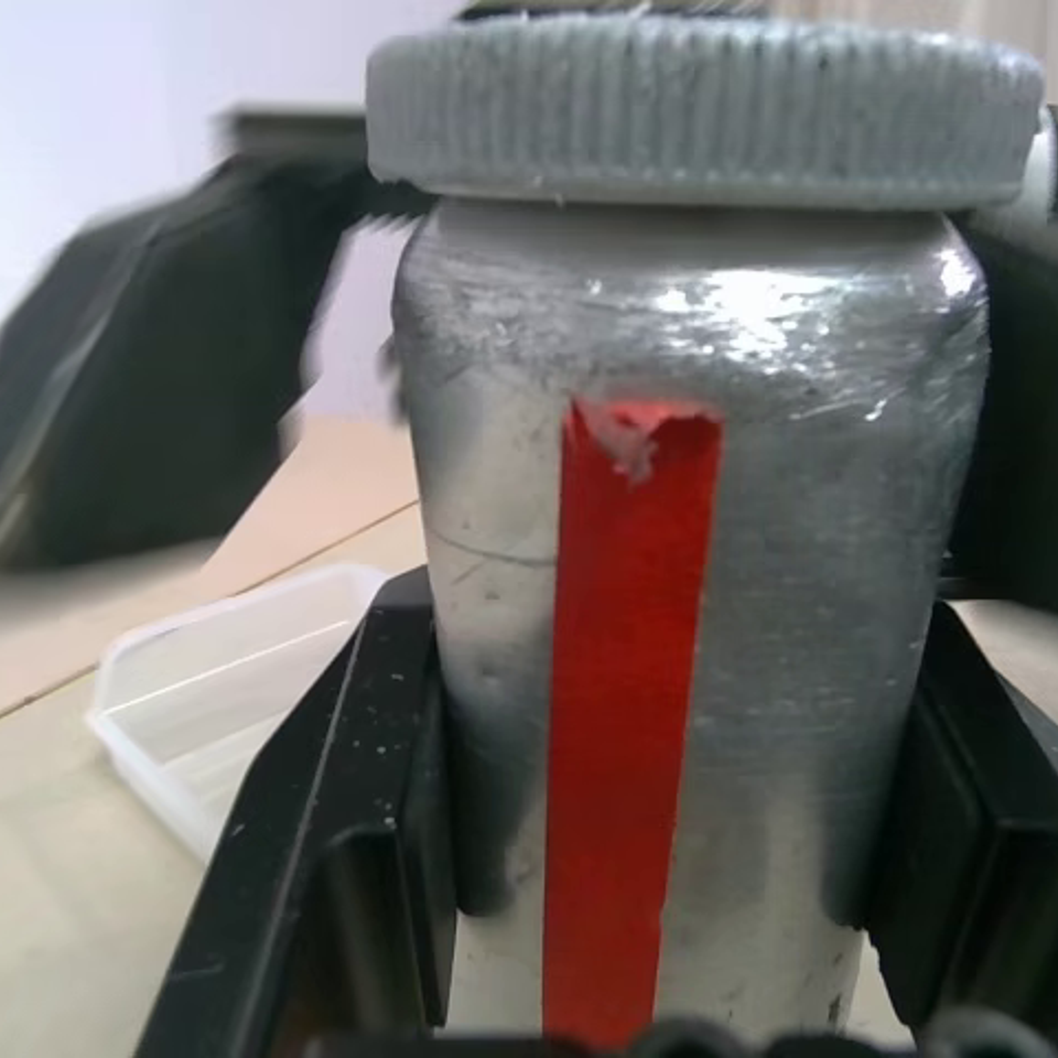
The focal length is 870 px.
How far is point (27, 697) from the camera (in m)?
0.322
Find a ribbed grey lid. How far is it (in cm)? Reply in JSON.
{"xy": [706, 113], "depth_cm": 5.2}
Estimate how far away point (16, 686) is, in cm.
32.9
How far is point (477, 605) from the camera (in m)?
0.064
